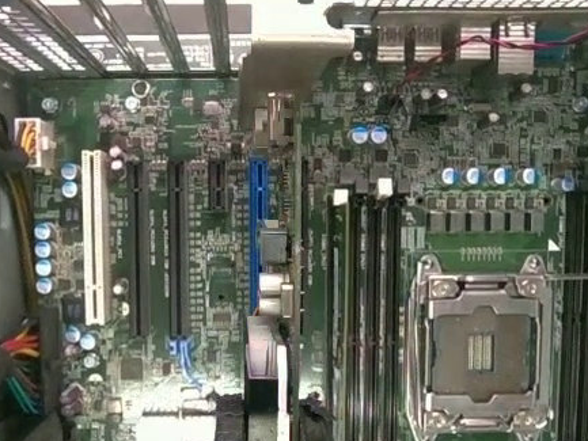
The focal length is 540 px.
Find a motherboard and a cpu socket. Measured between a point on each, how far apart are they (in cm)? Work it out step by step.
Motherboard: pixel (461, 206), depth ≈ 27.4 cm
Cpu socket: pixel (477, 360), depth ≈ 27.7 cm
Difference across the image ≈ 8.0 cm
Depth difference = 27.7 - 27.4 = 0.3 cm
Straight-line distance = √(difference across the image² + depth difference²) = √(8.0² + 0.3²) = 8.0 cm
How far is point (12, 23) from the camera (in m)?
0.19
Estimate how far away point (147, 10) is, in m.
0.18
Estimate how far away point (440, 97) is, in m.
0.26
